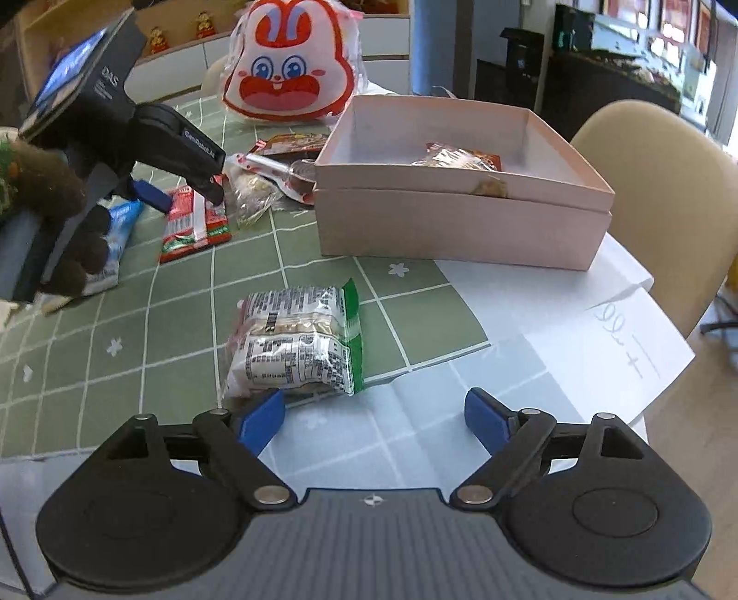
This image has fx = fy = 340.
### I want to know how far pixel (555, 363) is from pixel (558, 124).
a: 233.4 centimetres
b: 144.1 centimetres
a

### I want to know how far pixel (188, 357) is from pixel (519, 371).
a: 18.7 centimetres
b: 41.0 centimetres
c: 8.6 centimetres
a

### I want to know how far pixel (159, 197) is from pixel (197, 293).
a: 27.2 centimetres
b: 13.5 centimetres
b

